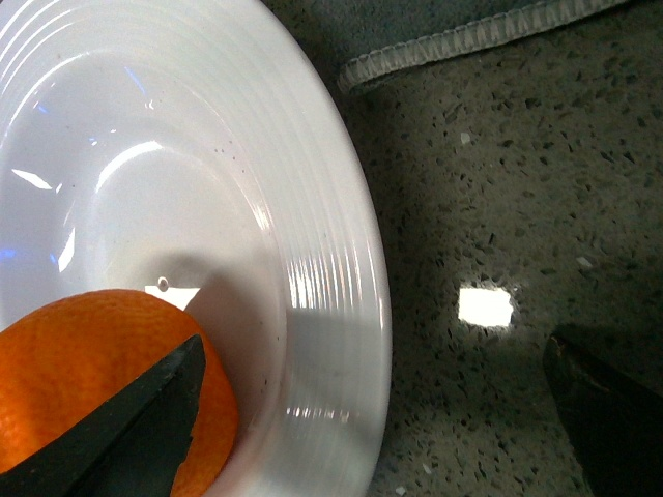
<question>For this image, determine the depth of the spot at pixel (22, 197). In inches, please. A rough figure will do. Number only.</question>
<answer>7</answer>
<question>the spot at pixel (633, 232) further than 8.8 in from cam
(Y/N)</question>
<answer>N</answer>
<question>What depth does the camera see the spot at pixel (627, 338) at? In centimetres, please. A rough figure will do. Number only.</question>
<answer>9</answer>
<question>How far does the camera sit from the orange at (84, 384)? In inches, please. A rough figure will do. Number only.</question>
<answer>4</answer>
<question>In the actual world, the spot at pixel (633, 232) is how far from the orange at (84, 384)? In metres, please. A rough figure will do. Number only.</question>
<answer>0.13</answer>
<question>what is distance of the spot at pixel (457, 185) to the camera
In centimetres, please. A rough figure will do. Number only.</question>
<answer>11</answer>
